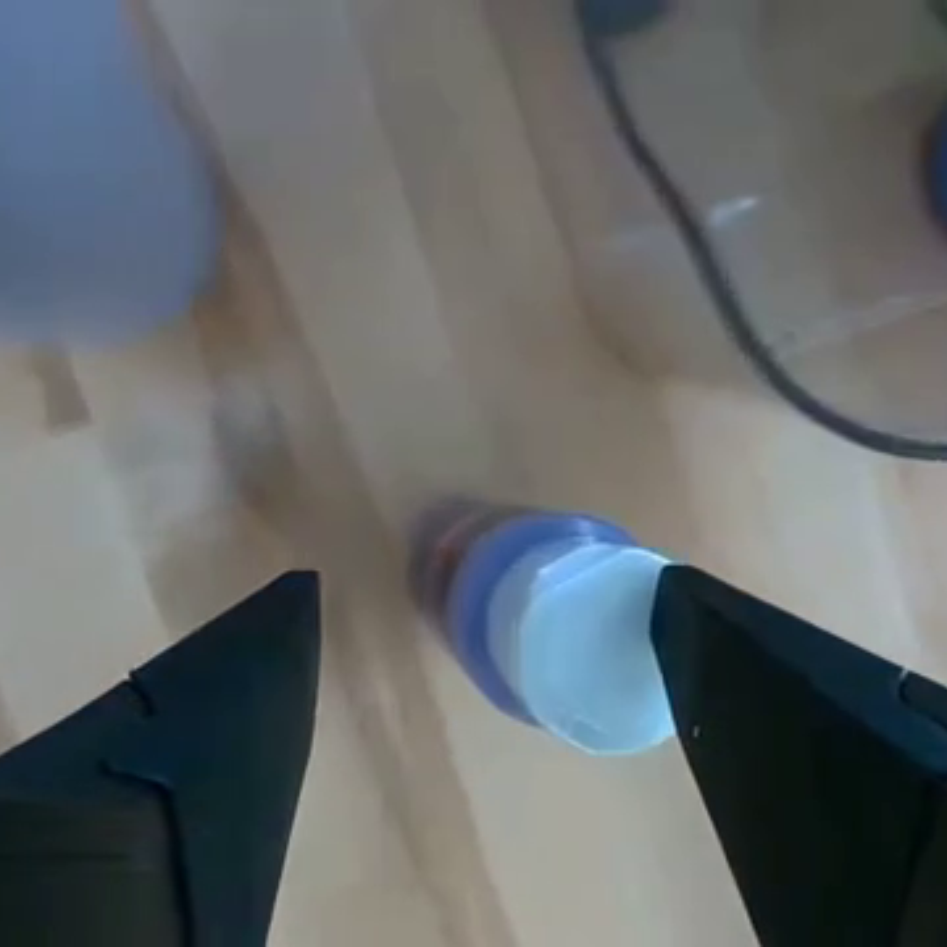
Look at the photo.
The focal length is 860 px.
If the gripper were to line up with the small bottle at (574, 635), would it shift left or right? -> Right
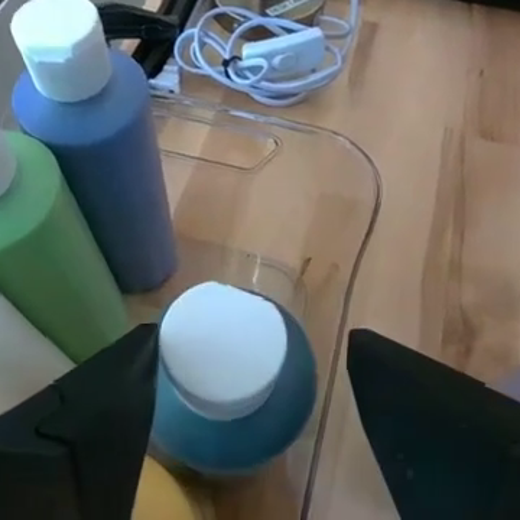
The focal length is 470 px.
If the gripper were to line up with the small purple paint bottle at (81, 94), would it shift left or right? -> Left
